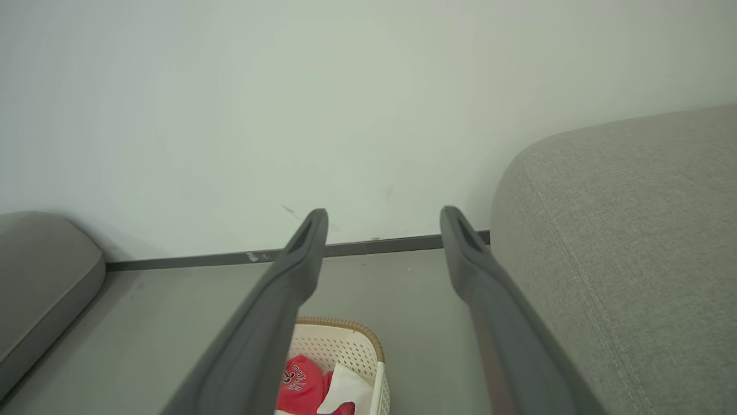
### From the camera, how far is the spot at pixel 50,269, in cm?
78.1

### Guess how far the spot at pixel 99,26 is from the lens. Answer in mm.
486

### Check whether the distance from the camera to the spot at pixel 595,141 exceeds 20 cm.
yes

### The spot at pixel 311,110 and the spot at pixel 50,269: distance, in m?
0.932

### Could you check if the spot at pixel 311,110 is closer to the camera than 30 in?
yes

